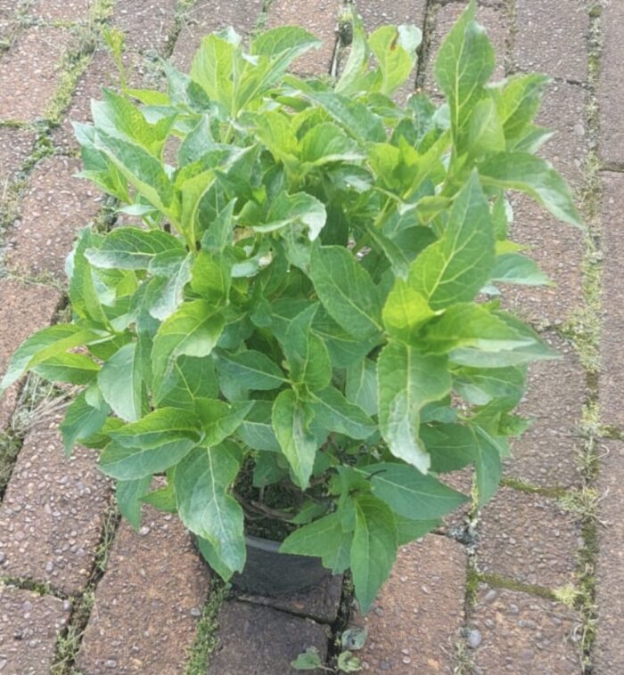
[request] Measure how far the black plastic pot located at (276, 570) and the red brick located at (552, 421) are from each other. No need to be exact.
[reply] 0.5 m
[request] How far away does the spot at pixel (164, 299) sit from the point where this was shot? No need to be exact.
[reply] 1.2 m
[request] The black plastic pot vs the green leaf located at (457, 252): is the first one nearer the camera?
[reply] nope
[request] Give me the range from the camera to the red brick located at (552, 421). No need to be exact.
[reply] 1.8 m
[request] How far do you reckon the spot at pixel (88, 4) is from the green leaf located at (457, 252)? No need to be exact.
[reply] 1.3 m
